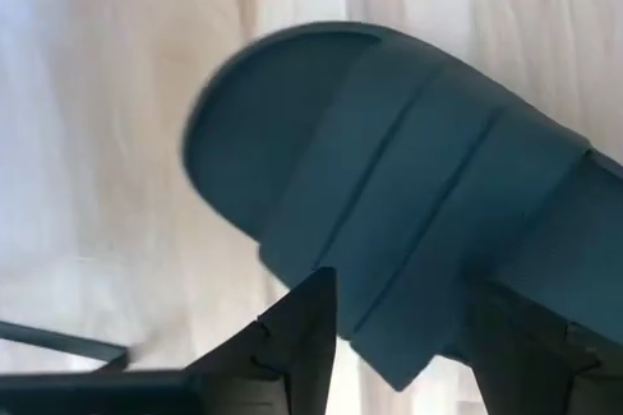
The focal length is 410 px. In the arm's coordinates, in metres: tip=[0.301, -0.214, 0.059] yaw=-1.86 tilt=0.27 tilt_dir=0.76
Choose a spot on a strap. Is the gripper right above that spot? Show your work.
Strap: pixel (425, 240)
Spot straight below the gripper: (409, 273)
Offset right in the picture ≈ 0.004 m
Offset up in the picture ≈ 0.011 m
Picture right, in the arm's axes = (cos(yaw), sin(yaw)) = (cos(-1.86), sin(-1.86)) = (-0.285, -0.958)
Picture up, in the arm's axes = (-sin(yaw), cos(yaw)) = (0.958, -0.285)
Move = offset right × picture right + offset up × picture up = 0.004 × (-0.285, -0.958) + 0.011 × (0.958, -0.285) = (0.009, -0.007) m
Target = tip + move = (0.301, -0.214) + (0.009, -0.007) = (0.310, -0.221) m
Distance to move = √(0.009² + (-0.007)²) = 0.011 m
Lined up (within 0.02 m)? 0.011 < 0.02, so yes
